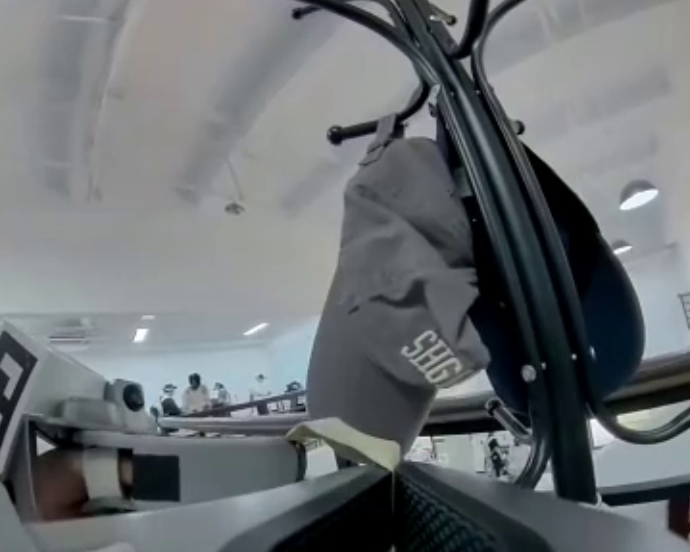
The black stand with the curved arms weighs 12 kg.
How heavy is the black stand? It weighs 12 kg.
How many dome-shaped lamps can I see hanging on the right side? There are two dome-shaped lamps.
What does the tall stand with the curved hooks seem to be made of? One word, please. Metal
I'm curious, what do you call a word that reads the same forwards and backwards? It is called a palindrome.
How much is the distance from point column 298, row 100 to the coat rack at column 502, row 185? They're about 3127 mm apart.
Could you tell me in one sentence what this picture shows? A grey cap and a dark blue item hang from a black coat rack in a large, bright room with a few people in the background.
